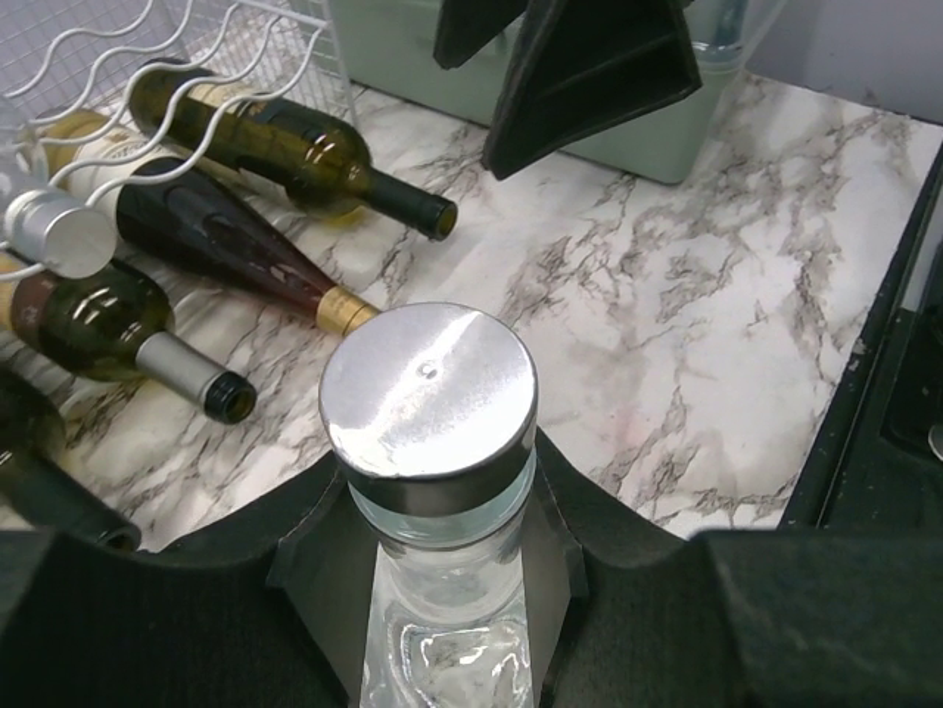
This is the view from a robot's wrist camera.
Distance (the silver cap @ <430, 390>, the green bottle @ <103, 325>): 12.7 in
